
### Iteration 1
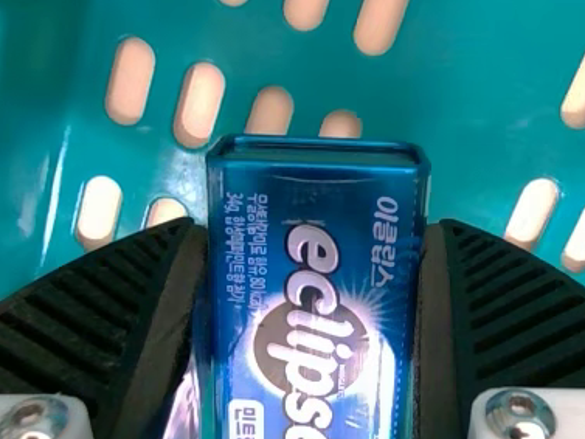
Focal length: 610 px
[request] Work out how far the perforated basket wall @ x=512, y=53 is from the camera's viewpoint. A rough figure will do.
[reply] Around 0.14 metres.
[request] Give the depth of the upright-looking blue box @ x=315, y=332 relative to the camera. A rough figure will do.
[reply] Around 0.12 metres.

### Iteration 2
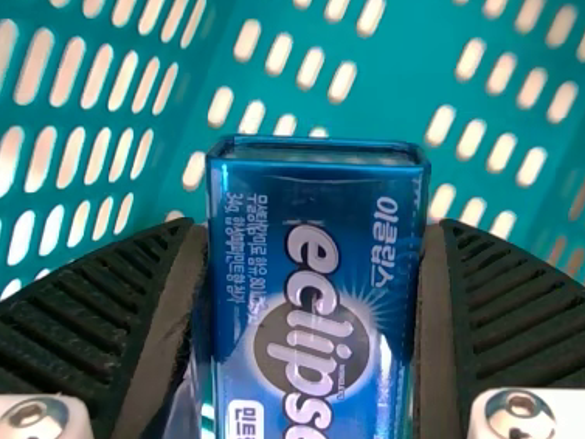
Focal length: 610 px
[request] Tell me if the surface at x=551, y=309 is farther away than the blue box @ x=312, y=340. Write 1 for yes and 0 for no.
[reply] 0

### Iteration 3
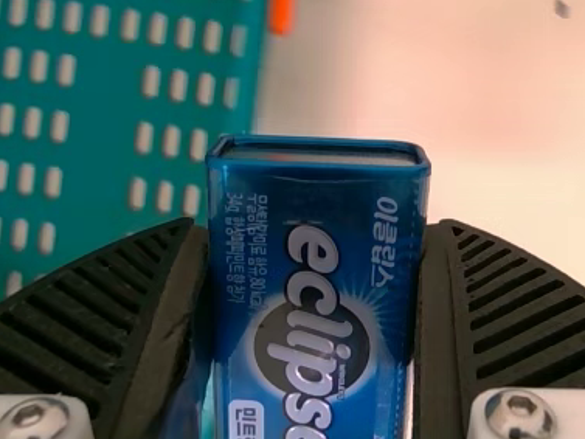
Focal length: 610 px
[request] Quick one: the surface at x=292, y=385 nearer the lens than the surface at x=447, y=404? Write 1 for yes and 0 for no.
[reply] 0
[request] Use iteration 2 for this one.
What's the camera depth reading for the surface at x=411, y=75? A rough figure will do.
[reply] Around 0.31 metres.

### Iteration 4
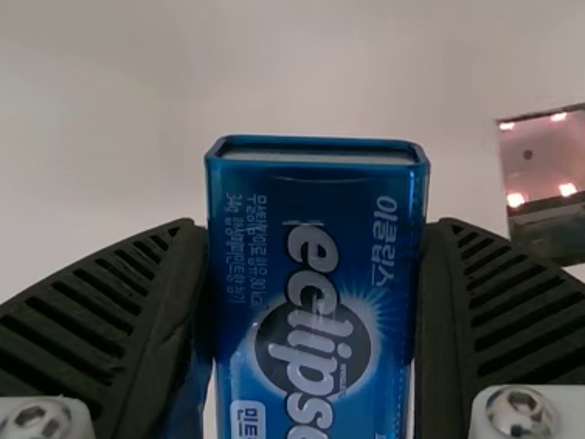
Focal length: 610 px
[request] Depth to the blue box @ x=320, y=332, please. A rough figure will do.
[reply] Around 0.11 metres.

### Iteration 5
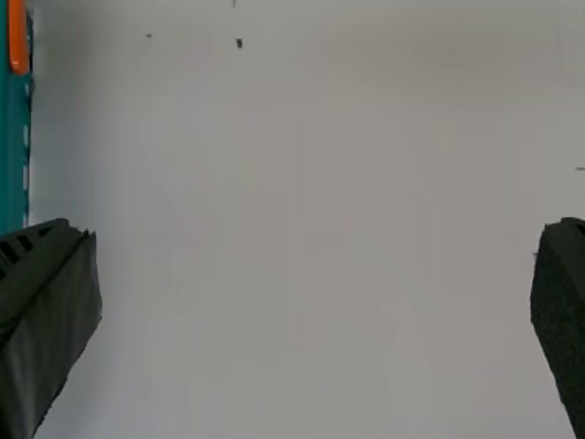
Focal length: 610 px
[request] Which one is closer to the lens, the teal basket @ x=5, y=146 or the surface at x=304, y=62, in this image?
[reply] The teal basket @ x=5, y=146.
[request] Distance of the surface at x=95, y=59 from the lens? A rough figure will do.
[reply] Around 0.39 metres.
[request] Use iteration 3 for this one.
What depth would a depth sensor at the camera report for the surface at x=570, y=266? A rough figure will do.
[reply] Around 0.27 metres.
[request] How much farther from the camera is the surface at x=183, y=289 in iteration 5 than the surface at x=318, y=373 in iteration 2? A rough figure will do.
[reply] 0.26 metres.
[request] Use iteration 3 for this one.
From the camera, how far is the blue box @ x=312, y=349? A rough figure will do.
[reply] Around 0.12 metres.
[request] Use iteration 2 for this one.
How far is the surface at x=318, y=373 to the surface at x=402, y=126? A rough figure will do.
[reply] Around 0.22 metres.
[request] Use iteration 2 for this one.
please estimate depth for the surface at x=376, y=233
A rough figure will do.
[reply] Around 0.11 metres.
